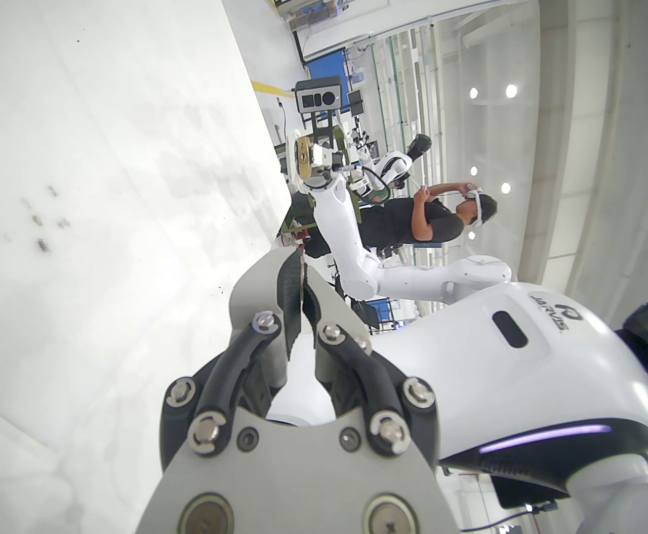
* **point-to-point distance the spot at (248,426)–the spot at (265,471) (centimetres):** 1.2
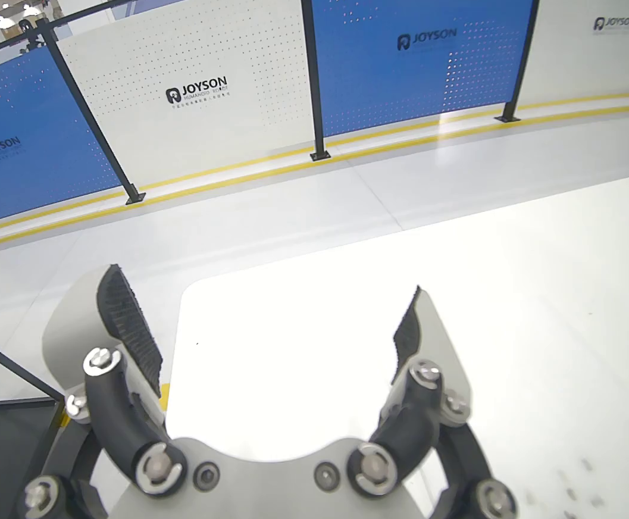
* **point-to-point distance the spot at (147,296)–the spot at (72,486) (centimetres):** 147.5
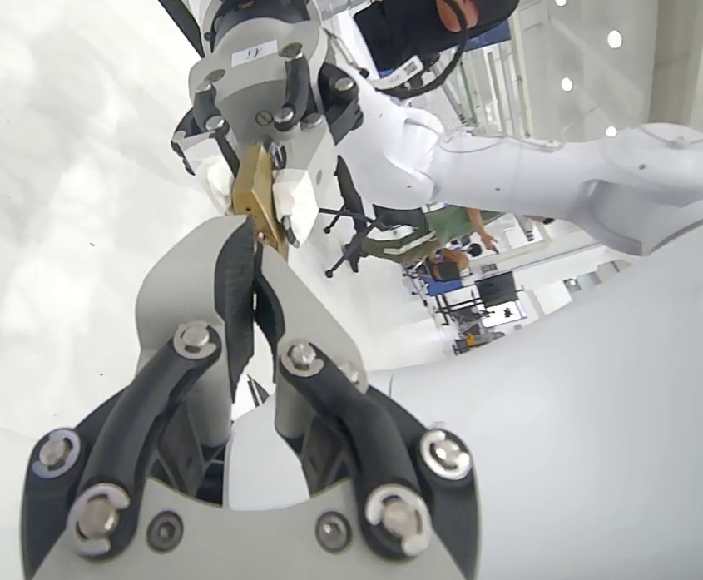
* **point-to-point distance the spot at (485,270)–the spot at (695,305) (centimetres):** 571.9
